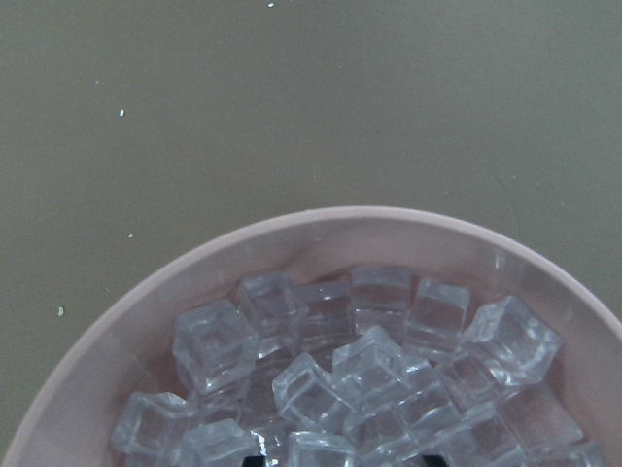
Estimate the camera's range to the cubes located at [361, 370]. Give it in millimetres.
The camera is 172 mm from the cubes located at [361, 370].
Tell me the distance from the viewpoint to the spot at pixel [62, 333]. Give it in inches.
Looks like 8.2 in.
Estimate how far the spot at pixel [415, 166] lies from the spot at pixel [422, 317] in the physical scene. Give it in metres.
About 0.090 m apart.
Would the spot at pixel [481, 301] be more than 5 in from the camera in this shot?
Yes
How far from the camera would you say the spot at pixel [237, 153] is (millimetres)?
Looks like 225 mm.
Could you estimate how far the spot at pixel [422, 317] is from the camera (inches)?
The spot at pixel [422, 317] sits about 6.9 in away.
